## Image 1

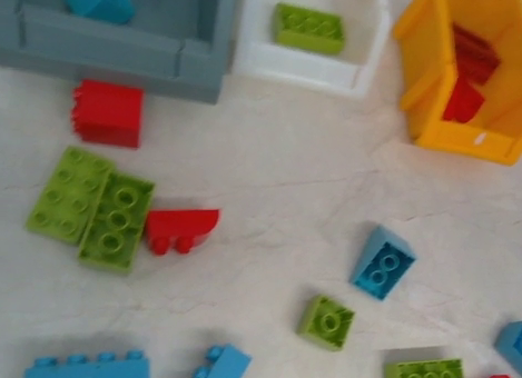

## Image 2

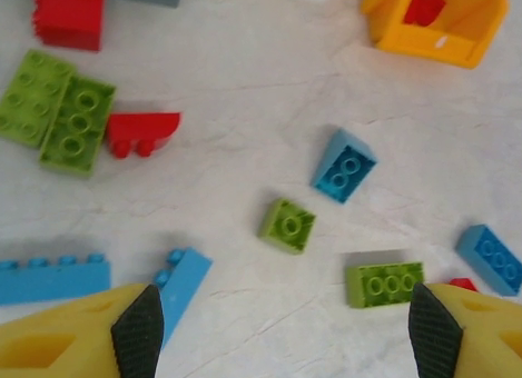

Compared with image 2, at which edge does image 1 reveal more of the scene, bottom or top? top
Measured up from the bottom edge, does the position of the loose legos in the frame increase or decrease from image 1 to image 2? increase
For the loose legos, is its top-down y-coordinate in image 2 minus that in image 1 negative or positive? negative
